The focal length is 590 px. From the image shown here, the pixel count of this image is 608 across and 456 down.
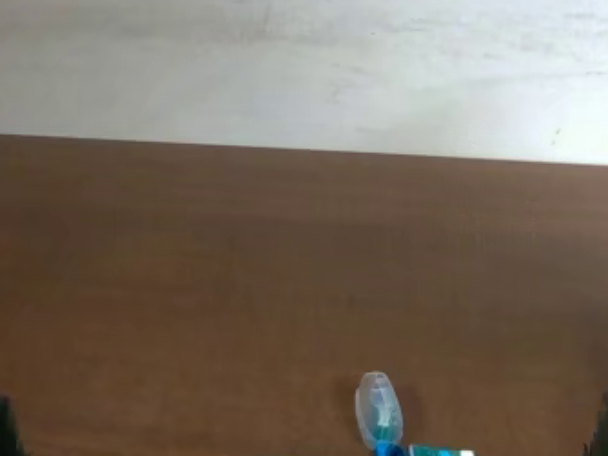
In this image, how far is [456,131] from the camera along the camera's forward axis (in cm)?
60.3

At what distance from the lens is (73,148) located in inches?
25.80

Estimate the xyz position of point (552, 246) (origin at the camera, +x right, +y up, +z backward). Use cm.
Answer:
(19.7, -1.4, -46.3)

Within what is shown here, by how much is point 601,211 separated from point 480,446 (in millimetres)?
300

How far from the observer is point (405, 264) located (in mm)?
446

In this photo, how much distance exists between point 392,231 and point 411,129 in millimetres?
167

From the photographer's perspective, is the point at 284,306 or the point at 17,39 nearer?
the point at 284,306

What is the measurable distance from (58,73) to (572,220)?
546mm

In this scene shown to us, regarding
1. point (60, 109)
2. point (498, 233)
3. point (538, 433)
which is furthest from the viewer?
point (60, 109)

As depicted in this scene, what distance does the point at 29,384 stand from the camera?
343 mm

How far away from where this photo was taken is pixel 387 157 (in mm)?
623

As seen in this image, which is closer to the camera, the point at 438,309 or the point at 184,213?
the point at 438,309

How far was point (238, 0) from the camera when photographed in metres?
0.574

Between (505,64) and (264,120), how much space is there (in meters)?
0.251

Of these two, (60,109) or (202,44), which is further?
(60,109)

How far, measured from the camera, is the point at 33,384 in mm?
343

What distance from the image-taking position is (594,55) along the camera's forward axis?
541 mm

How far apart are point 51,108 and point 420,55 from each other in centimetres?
41.5

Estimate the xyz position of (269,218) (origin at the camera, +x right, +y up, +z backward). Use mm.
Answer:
(-29, 8, -508)

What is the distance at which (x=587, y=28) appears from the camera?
0.531m

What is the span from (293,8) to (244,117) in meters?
0.127

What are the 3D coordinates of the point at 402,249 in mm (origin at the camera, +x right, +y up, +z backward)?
(77, -17, -464)

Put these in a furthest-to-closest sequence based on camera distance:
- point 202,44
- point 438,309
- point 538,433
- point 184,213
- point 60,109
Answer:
point 60,109
point 202,44
point 184,213
point 438,309
point 538,433
